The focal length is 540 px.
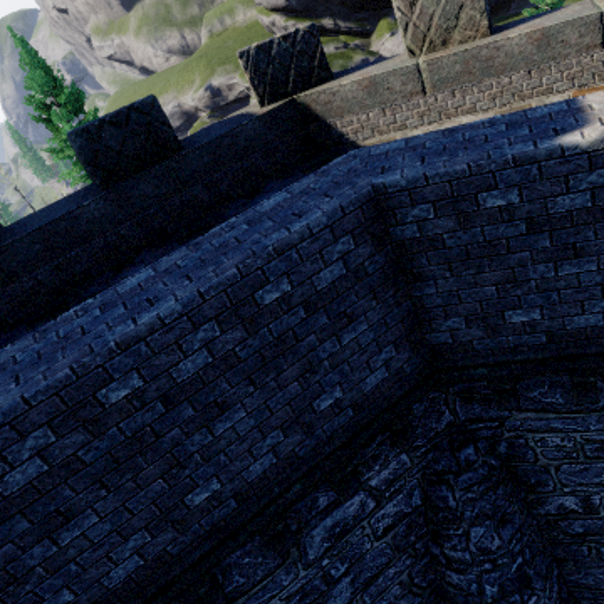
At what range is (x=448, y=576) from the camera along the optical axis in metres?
8.71

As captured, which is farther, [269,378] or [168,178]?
[168,178]

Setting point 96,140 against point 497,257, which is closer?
point 497,257

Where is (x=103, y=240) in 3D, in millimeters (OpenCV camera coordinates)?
(-2911, -952, 8377)

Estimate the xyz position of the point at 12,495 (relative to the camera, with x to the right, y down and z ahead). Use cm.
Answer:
(-226, 151, 472)

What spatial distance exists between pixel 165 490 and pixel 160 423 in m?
0.74

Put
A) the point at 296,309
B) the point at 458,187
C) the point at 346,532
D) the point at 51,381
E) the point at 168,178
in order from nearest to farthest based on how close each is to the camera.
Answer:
1. the point at 51,381
2. the point at 458,187
3. the point at 296,309
4. the point at 346,532
5. the point at 168,178

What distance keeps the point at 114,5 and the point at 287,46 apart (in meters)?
84.1

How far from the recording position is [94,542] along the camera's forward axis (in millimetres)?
5241

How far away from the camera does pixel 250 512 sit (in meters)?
5.91

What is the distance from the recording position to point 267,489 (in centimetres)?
597

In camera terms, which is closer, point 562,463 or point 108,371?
point 108,371

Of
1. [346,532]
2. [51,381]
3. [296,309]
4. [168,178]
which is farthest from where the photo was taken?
[168,178]

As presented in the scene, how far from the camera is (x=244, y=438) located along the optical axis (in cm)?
558

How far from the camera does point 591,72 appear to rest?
738 centimetres

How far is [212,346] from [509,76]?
619 centimetres

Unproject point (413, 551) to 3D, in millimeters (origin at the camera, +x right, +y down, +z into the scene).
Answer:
(1786, 3858, 8554)

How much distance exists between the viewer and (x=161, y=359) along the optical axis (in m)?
4.86

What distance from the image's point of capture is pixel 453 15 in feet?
25.2

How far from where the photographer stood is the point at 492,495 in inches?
316

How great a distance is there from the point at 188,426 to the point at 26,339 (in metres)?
1.63

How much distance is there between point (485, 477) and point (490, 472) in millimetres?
108

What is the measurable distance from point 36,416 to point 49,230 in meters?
4.18
